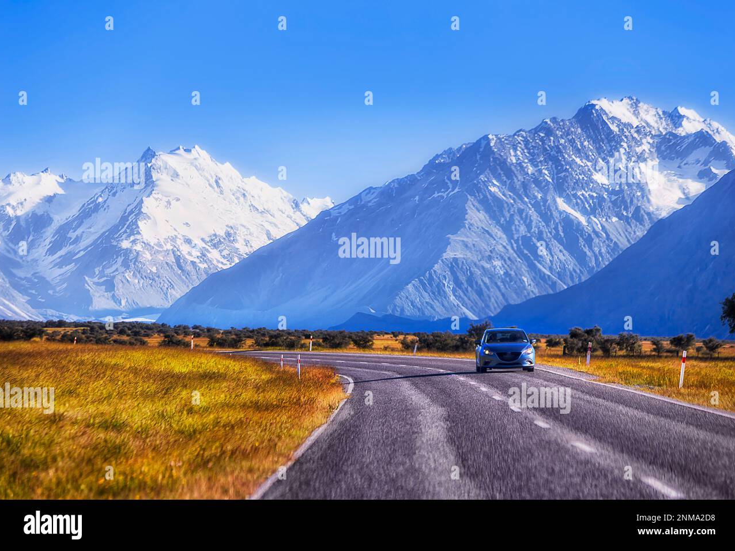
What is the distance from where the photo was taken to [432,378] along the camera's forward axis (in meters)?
21.6

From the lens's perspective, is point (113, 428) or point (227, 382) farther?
point (227, 382)

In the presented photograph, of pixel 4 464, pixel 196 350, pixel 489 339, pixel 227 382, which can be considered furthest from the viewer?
pixel 196 350

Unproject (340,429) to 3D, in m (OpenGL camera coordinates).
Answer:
(-0.45, -2.53, -11.27)

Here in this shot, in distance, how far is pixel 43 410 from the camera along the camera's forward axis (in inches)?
439

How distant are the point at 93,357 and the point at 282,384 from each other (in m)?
6.61

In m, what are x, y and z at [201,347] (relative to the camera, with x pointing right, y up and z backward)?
(-12.50, -5.41, -51.51)

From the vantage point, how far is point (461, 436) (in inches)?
402

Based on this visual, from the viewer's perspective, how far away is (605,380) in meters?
20.8

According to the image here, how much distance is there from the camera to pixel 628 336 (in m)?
53.1

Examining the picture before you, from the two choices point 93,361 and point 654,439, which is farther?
point 93,361

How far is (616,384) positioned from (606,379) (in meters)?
1.77

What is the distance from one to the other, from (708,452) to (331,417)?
259 inches

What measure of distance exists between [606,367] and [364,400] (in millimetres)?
15351

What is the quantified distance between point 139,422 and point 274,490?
189 inches

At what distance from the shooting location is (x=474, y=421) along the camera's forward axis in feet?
38.4

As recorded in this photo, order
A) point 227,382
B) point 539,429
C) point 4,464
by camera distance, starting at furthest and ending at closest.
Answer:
point 227,382
point 539,429
point 4,464

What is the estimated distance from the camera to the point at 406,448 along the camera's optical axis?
9.26 meters

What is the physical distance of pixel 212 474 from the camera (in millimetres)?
7724

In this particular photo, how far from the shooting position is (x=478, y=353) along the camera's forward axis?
2400cm

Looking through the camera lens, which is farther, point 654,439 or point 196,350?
point 196,350

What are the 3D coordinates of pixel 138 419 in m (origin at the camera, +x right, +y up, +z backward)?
(-3.76, -2.37, -11.24)

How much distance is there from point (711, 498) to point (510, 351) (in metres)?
17.2
